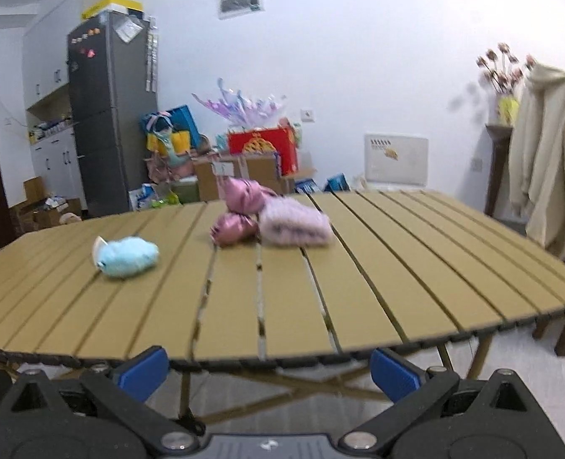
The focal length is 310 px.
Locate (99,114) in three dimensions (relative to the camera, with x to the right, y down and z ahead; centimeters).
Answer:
(-133.6, -90.8, 192.6)

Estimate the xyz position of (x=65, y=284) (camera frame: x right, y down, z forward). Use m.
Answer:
(-0.313, 0.068, 0.367)

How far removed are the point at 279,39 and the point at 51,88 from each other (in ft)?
7.436

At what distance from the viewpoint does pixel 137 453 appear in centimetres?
4.2

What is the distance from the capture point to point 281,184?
1.722 m

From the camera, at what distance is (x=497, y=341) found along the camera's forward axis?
84.9 cm

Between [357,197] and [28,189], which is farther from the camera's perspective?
[28,189]

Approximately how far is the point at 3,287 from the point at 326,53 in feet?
7.082

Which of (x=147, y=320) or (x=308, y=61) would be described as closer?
(x=147, y=320)

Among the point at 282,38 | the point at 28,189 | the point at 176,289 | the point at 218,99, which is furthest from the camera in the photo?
the point at 28,189

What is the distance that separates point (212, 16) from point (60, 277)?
93.95 inches

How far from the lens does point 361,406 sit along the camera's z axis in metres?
0.692

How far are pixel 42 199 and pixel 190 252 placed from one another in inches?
132.72

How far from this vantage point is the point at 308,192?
2095mm

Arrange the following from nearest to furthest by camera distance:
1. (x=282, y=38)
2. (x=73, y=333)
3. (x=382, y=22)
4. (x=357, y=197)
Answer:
1. (x=73, y=333)
2. (x=357, y=197)
3. (x=382, y=22)
4. (x=282, y=38)

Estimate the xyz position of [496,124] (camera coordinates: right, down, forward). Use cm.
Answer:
(135.2, -72.7, 156.1)

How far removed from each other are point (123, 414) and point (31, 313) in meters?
0.374

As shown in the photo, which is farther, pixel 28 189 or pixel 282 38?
pixel 28 189

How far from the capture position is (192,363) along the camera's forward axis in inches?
8.73

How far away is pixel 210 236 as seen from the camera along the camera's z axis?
0.498 m

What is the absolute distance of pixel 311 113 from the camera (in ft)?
6.802

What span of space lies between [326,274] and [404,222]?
24.3 cm

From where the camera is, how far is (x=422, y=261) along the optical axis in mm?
372
